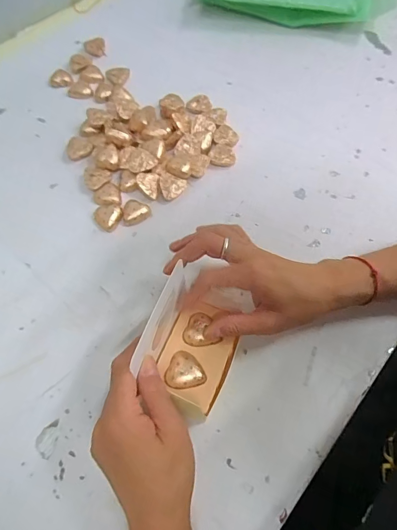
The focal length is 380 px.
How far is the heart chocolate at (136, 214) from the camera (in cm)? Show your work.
Endpoints: (122, 212), (151, 212)
Actual size ≈ 3.3 cm
Size in the image = 151 − 122 = 29 px
Depth = focal length × actual size ÷ size in the image = 380 × 3.3 ÷ 29 = 43.2 cm
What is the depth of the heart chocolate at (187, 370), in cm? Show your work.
Endpoints: (163, 375), (206, 375)
Actual size ≈ 3.7 cm
Size in the image = 206 − 163 = 43 px
Depth = focal length × actual size ÷ size in the image = 380 × 3.7 ÷ 43 = 32.7 cm
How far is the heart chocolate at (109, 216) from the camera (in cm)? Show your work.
Endpoints: (93, 217), (122, 217)
Actual size ≈ 3.3 cm
Size in the image = 122 − 93 = 29 px
Depth = focal length × actual size ÷ size in the image = 380 × 3.3 ÷ 29 = 43.2 cm
